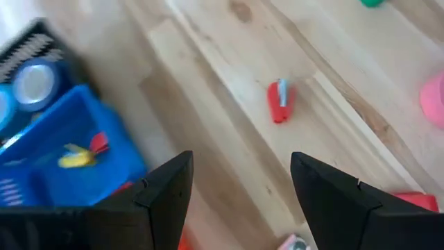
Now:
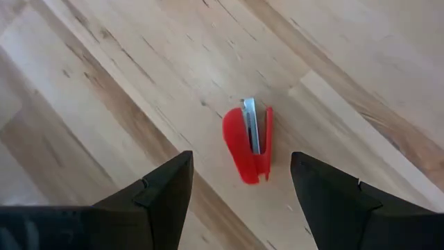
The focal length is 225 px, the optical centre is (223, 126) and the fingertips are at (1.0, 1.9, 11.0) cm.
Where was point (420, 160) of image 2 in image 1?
[373, 124]
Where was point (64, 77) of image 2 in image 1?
[180, 57]
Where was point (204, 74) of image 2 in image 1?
[259, 65]
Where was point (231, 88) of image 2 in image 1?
[273, 74]
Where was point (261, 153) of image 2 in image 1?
[286, 106]
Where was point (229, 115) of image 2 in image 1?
[270, 86]
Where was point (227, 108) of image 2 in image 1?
[270, 83]
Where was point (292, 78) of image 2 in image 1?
[308, 73]
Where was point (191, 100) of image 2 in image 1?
[250, 78]
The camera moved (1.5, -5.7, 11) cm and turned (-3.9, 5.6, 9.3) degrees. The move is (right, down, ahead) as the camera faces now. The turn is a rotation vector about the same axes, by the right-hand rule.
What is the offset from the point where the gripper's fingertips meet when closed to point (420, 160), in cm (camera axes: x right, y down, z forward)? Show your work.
Match in image 1: (373, 124)
Lens distortion: small
Without the rotation = (373, 124) rotated by (3.9, -5.6, -9.3) degrees = (341, 88)
Parallax in x = 341 − 420 = -79 px
Pixels from centre = 341 − 223 = 118 px
Depth = (focal length × move right − pixels from centre × move ahead) ÷ parallax = (225 × 1.5 − 118 × 11) ÷ (-79) = (337.5 − 1298) ÷ (-79) = -960.5 ÷ (-79) = 12.2 cm
Right of the camera = (x − centre x) × depth ÷ focal length = (420 − 223) × 12.2 ÷ 225 = 10.7 cm
Down from the camera = (y − centre y) × depth ÷ focal length = (160 − 126) × 12.2 ÷ 225 = 1.8 cm
Offset = (right, down, depth) − fingertips = (10.7, 1.8, 12.2) − (1.0, 1.9, 11.0) = (9.7, -0.1, 1.2) cm
Would the fingertips close on that exact spot? no
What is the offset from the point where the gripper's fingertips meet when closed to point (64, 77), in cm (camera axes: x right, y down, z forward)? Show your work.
Match in image 1: (180, 57)
Lens distortion: small
Without the rotation = (180, 57) rotated by (3.9, -5.6, -9.3) degrees = (143, 48)
Parallax in x = 143 − 64 = 79 px
Pixels from centre = 143 − 223 = -80 px
Depth = (focal length × move right − pixels from centre × move ahead) ÷ parallax = (225 × 1.5 − (-80) × 11) ÷ 79 = (337.5 − (-880)) ÷ 79 = 1217.5 ÷ 79 = 15.4 cm
Right of the camera = (x − centre x) × depth ÷ focal length = (64 − 223) × 15.4 ÷ 225 = -10.9 cm
Down from the camera = (y − centre y) × depth ÷ focal length = (77 − 126) × 15.4 ÷ 225 = -3.4 cm
Offset = (right, down, depth) − fingertips = (-10.9, -3.4, 15.4) − (1.0, 1.9, 11.0) = (-11.9, -5.3, 4.4) cm
Would the fingertips close on that exact spot? no
